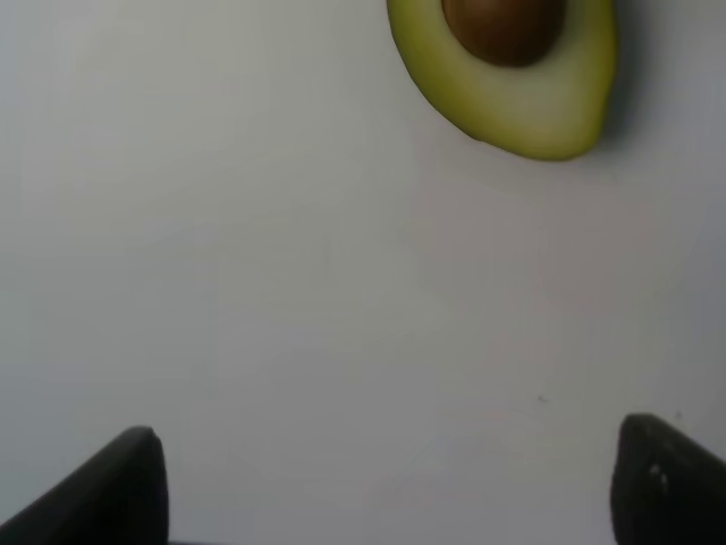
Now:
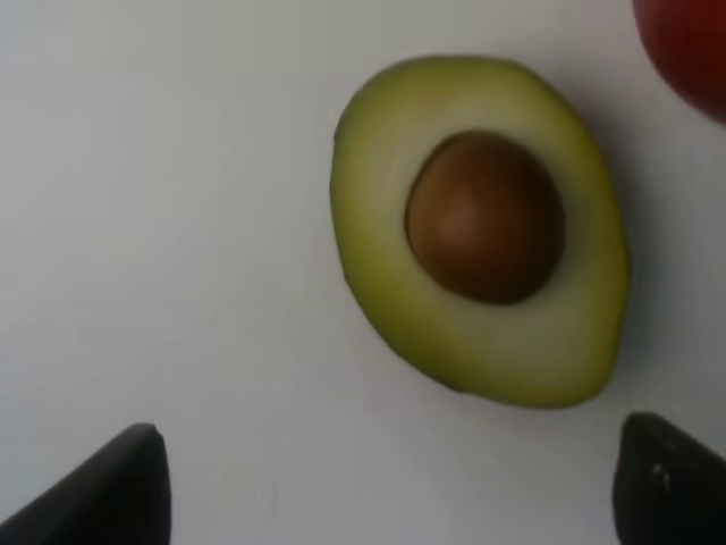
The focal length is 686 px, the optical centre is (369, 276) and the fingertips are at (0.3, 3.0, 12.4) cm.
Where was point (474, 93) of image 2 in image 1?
out of view
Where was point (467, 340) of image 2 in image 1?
[485, 97]
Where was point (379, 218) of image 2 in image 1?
out of view
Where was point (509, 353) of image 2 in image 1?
[517, 111]
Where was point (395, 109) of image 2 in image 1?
out of view
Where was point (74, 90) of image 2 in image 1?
out of view
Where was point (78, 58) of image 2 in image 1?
out of view
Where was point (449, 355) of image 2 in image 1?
[470, 109]
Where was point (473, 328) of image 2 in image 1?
[490, 88]
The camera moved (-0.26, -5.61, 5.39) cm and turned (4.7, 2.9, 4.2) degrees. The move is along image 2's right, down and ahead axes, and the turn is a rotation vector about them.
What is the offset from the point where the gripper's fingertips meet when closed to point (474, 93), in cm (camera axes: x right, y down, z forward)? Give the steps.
In image 1: out of view, so can't triangulate
Depth ≈ 16.4 cm
Right of the camera = (x − centre x) × depth / focal length = (474 − 369) × 16.4 / 686 = 2.5 cm
Down from the camera = (y − centre y) × depth / focal length = (93 − 276) × 16.4 / 686 = -4.4 cm
Offset = (right, down, depth) − fingertips = (2.5, -4.4, 16.4) − (0.3, 3.0, 12.4) = (2.2, -7.4, 4.0) cm
Between the fingers? no
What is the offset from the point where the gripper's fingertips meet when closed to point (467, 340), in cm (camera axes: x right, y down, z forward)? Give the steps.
In image 1: (485, 97)
Lens distortion: small
Without the rotation = (485, 97) rotated by (-4.7, -2.9, -4.2) degrees = (437, 150)
Parallax in y = 150 − 340 = -190 px
Pixels from centre = 150 − 276 = -126 px
Depth = (focal length × move down − pixels from centre × move ahead) / parallax = (686 × (-5.61) − (-126) × 5.39) / (-190) = (-3848.46 − (-679.14)) / (-190) = -3169.32 / (-190) = 16.7 cm
Right of the camera = (x − centre x) × depth / focal length = (467 − 369) × 16.7 / 686 = 2.4 cm
Down from the camera = (y − centre y) × depth / focal length = (340 − 276) × 16.7 / 686 = 1.6 cm
Offset = (right, down, depth) − fingertips = (2.4, 1.6, 16.7) − (0.3, 3.0, 12.4) = (2.1, -1.4, 4.3) cm
Between the fingers? no
